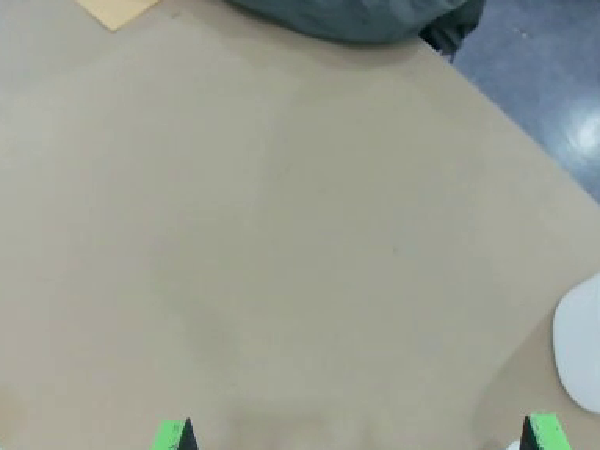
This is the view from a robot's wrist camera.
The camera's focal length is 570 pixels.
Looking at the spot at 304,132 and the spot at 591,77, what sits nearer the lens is the spot at 304,132.
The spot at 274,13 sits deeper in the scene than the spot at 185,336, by 0.098 m.
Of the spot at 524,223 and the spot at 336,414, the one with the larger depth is the spot at 524,223.
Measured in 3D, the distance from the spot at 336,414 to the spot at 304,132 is 0.267 m.
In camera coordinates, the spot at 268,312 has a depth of 0.485 m.
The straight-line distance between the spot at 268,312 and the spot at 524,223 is 0.263 m.
